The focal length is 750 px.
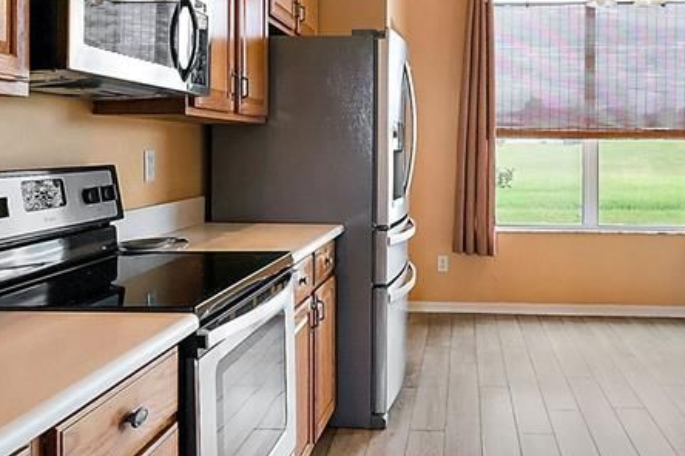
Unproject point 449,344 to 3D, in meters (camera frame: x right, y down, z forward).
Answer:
(0.66, 0.69, 4.54)

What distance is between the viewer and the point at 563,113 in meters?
5.08

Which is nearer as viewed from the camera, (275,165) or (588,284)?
(275,165)

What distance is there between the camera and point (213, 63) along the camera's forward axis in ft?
8.17

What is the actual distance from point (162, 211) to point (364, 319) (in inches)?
37.6

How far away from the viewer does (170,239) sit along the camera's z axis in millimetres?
2712

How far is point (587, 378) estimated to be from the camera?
3.84 meters

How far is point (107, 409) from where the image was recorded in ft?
3.99

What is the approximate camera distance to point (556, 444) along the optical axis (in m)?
3.04

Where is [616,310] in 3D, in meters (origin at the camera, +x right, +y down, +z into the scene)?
(1.92, 0.57, 5.12)

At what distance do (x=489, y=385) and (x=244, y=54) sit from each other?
205 centimetres

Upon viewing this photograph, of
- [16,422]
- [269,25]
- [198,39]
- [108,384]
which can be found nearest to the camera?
[16,422]

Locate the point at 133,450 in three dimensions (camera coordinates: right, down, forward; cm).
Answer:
(-34, 36, 133)

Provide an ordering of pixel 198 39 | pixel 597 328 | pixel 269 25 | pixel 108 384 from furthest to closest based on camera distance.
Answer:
pixel 597 328 > pixel 269 25 > pixel 198 39 > pixel 108 384

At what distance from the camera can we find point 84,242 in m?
2.20

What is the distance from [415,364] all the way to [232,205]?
1.47m

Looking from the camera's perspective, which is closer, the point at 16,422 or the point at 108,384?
the point at 16,422

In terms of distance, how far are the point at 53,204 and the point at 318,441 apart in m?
1.60

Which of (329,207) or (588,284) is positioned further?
(588,284)

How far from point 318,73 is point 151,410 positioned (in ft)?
6.76

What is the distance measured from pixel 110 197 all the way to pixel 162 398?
108cm

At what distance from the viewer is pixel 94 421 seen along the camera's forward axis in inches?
46.4

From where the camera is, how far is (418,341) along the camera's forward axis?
4.62 meters
